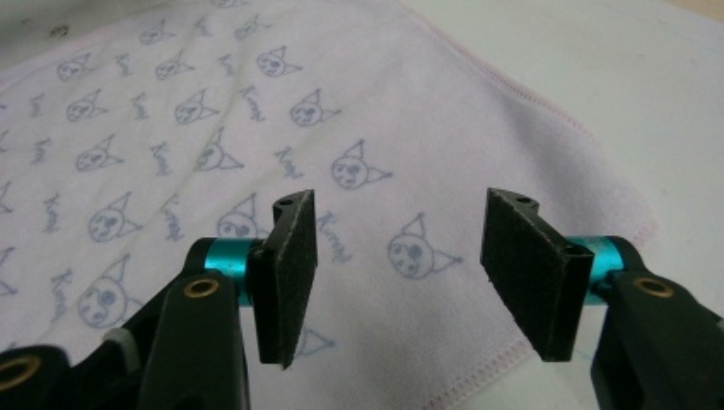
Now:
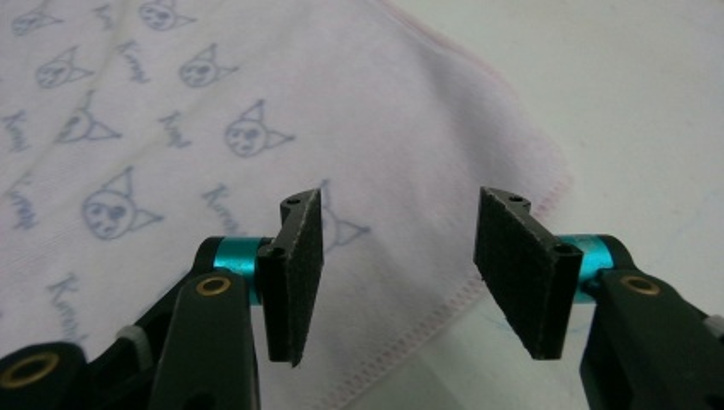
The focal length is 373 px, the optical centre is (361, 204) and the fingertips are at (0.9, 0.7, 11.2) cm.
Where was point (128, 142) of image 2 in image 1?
[250, 172]
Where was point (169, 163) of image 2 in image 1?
[285, 191]
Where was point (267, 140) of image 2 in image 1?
[367, 176]
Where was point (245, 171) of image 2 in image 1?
[349, 202]
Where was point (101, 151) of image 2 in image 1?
[229, 178]
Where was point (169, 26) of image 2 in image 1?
[280, 73]
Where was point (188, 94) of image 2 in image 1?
[298, 132]
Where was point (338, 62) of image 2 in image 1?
[429, 108]
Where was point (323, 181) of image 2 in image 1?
[418, 214]
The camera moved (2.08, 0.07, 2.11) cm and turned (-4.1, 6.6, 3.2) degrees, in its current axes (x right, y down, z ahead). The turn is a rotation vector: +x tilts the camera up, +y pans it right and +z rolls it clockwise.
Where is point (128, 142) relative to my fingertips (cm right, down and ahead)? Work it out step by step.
Match in image 1: (250, 172)
Lens distortion: small
Corrected for the turn = (250, 172) rotated by (4.1, -6.6, -3.2) degrees = (198, 151)
Shift in x = 198 - 128 = 70 px
Pixels from centre = 198 - 361 = -163 px
Depth = (focal length * move right - pixels from centre * move ahead) / shift = (373 * 2.08 - (-163) * 2.11) / 70 = (775.84 - (-343.93)) / 70 = 1119.77 / 70 = 16.0 cm
Right of the camera = (x - centre x) * depth / focal length = (128 - 361) * 16.0 / 373 = -10.0 cm
Down from the camera = (y - centre y) * depth / focal length = (142 - 204) * 16.0 / 373 = -2.7 cm
From the fingertips = (right, down, depth) - fingertips = (-10.0, -2.7, 16.0) - (0.9, 0.7, 11.2) = (-10.9, -3.4, 4.8) cm
Would closing now pinch that exact spot? no
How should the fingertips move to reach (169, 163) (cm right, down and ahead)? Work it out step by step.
Match in image 1: (285, 191)
Lens distortion: small
Corrected for the turn = (285, 191) rotated by (4.1, -6.6, -3.2) degrees = (237, 169)
Shift in x = 237 - 169 = 68 px
Pixels from centre = 237 - 361 = -124 px
Depth = (focal length * move right - pixels from centre * move ahead) / shift = (373 * 2.08 - (-124) * 2.11) / 68 = (775.84 - (-261.64)) / 68 = 1037.48 / 68 = 15.3 cm
Right of the camera = (x - centre x) * depth / focal length = (169 - 361) * 15.3 / 373 = -7.9 cm
Down from the camera = (y - centre y) * depth / focal length = (163 - 204) * 15.3 / 373 = -1.7 cm
From the fingertips = (right, down, depth) - fingertips = (-7.9, -1.7, 15.3) - (0.9, 0.7, 11.2) = (-8.8, -2.4, 4.1) cm
Would closing now pinch that exact spot? no
